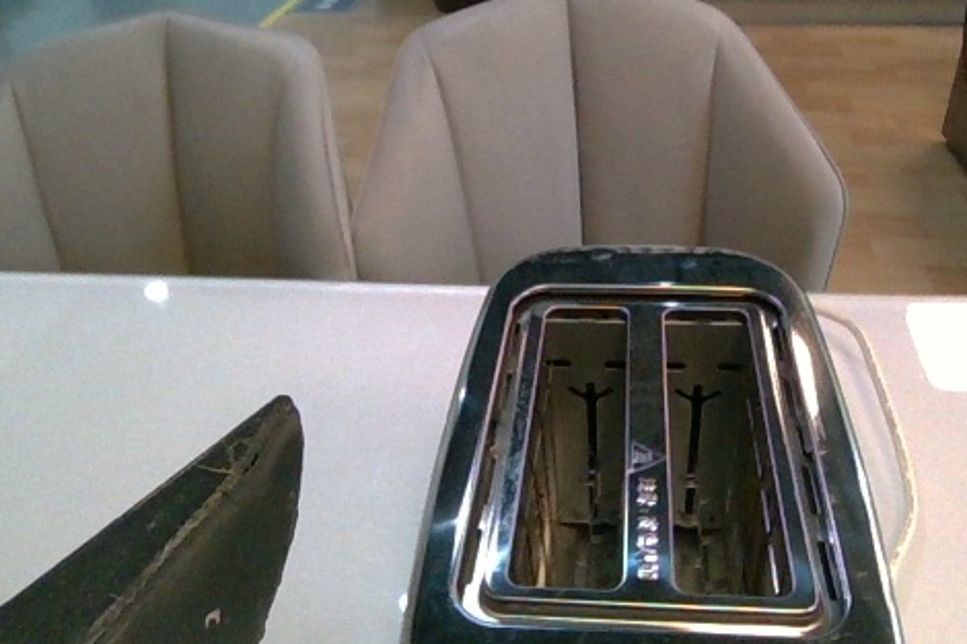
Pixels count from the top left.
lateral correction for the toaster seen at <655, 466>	right
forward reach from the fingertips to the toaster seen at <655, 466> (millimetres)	141
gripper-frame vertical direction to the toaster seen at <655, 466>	down
